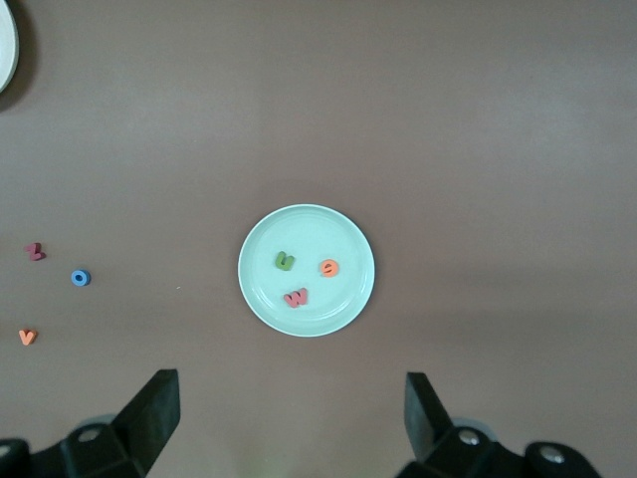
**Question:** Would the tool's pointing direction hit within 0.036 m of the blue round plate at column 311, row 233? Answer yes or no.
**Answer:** Yes.

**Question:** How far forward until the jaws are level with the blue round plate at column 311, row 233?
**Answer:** 408 mm.

